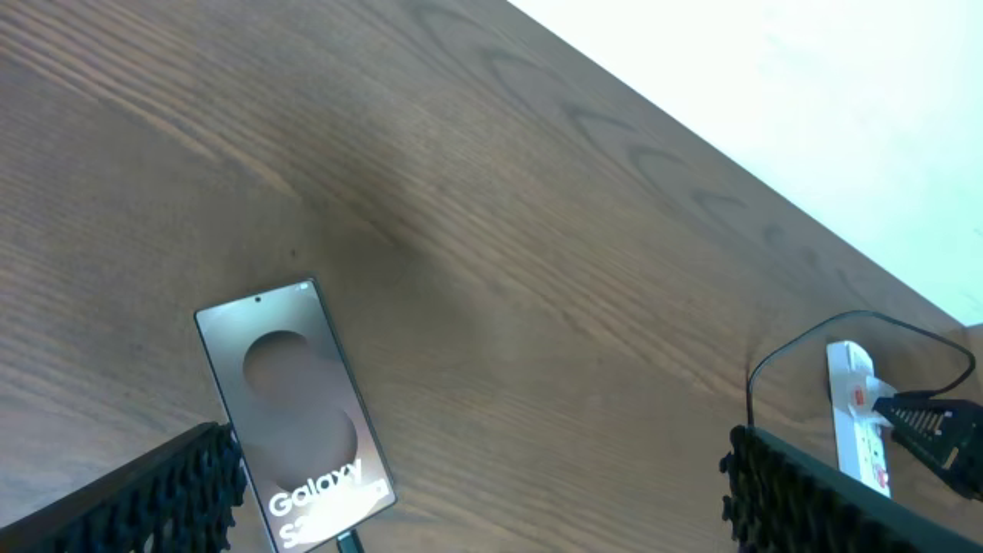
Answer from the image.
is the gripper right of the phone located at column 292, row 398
yes
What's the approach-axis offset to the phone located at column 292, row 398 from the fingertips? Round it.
0.18 meters
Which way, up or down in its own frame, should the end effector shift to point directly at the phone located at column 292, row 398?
down
